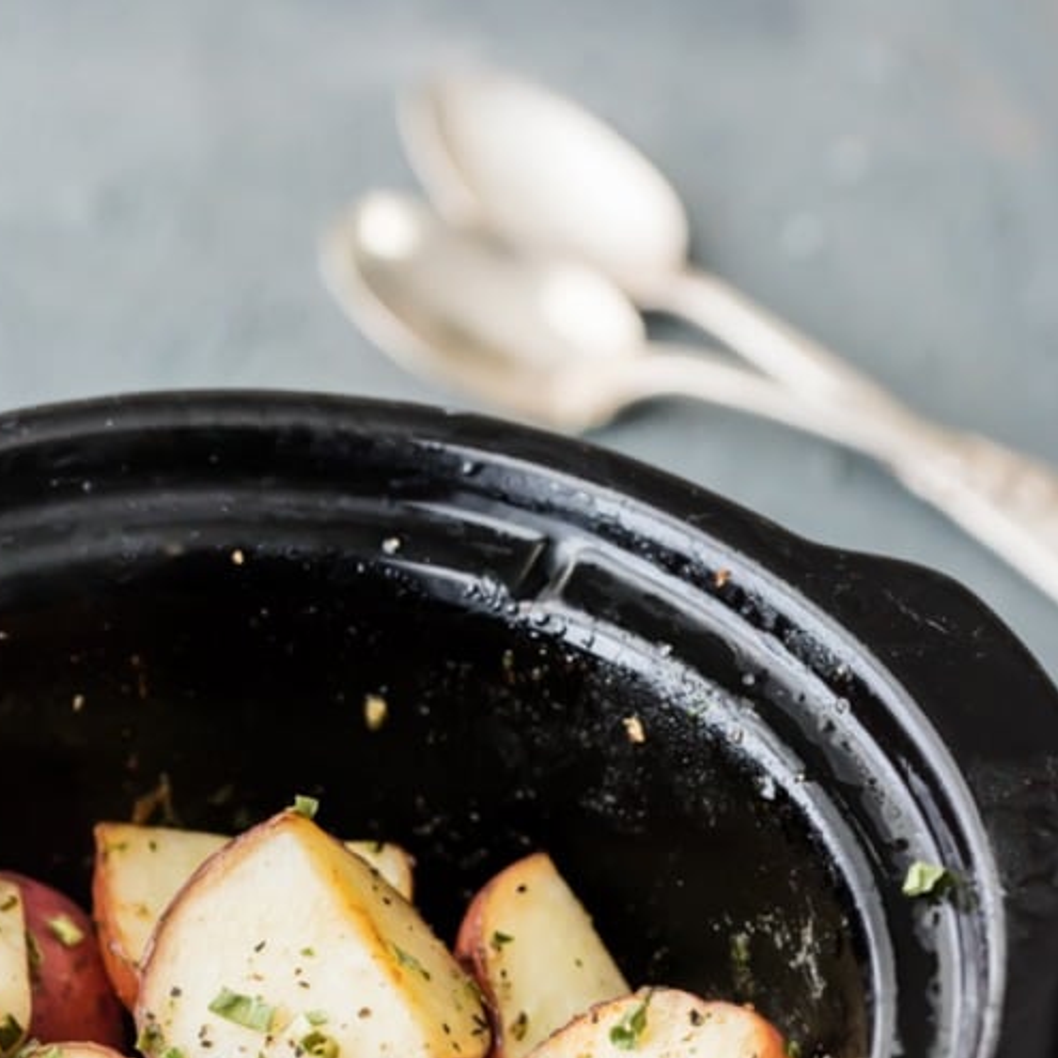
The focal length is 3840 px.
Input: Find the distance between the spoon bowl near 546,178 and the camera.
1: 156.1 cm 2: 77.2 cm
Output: 2: 77.2 cm
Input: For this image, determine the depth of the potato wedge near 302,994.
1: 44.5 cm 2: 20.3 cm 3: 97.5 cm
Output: 1: 44.5 cm
